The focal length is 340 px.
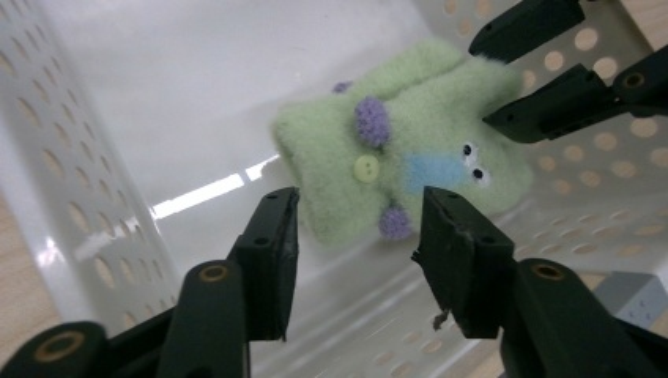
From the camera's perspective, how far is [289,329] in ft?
0.515

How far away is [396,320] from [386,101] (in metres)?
0.105

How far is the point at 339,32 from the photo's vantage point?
20.0 cm

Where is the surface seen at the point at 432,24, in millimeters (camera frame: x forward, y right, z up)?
(216, 63, 105)

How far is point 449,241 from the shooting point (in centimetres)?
8.1

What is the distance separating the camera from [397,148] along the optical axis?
0.141 metres

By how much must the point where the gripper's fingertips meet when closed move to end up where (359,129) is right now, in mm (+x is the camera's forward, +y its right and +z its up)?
(26, 1, 32)

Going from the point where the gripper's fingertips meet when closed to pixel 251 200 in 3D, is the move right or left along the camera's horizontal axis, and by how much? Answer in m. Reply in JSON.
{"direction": "left", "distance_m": 0.050}

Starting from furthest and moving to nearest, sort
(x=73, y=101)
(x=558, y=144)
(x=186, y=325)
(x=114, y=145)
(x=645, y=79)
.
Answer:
(x=558, y=144), (x=114, y=145), (x=73, y=101), (x=645, y=79), (x=186, y=325)

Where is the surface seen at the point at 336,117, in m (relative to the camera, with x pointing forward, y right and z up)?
(0.142, 0.001, 0.030)

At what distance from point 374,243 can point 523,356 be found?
0.378ft

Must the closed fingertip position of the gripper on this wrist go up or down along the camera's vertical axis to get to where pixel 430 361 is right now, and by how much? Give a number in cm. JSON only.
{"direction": "down", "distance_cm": 5.7}

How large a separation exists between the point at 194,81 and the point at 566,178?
20.5 centimetres

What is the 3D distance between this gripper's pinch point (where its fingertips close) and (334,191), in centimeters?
3.0

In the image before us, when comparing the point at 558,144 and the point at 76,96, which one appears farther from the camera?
the point at 558,144

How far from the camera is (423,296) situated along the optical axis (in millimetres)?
175

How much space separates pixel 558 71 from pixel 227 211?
0.579ft

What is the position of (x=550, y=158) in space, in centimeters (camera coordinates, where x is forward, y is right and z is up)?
(19.2, 12.2, 1.8)

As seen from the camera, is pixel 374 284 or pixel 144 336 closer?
pixel 144 336

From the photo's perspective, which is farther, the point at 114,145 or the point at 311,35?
the point at 311,35

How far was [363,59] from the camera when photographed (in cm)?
20.0

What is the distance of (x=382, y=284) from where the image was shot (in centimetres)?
17.3

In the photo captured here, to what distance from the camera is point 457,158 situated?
0.486ft

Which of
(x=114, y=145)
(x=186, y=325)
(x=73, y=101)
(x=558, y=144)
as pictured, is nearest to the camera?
(x=186, y=325)

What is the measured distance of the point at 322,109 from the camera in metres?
0.141

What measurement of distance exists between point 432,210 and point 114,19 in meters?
0.179
